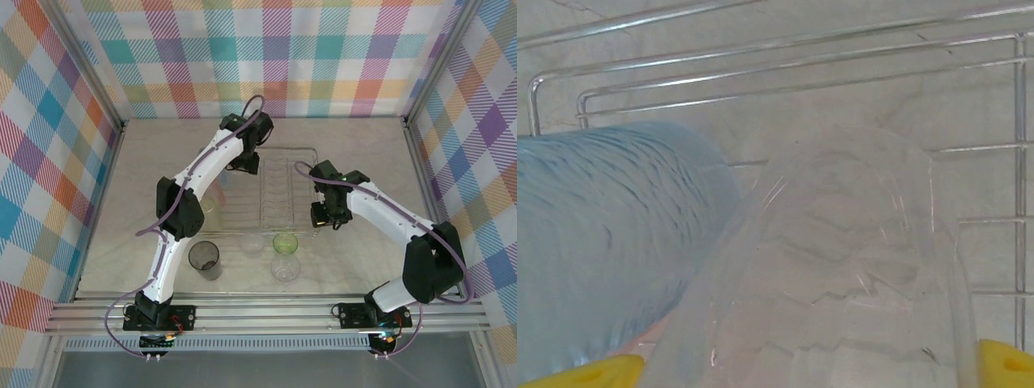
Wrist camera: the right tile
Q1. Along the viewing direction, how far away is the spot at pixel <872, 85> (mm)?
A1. 196 mm.

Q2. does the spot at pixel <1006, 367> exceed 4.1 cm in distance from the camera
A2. Yes.

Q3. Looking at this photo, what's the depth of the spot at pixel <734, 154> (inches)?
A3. 8.6 in.

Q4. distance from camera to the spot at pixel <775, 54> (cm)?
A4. 20.5 cm.

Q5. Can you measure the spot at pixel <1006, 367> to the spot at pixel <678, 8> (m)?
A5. 0.207 m.

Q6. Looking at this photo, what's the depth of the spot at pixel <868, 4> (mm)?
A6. 192 mm.

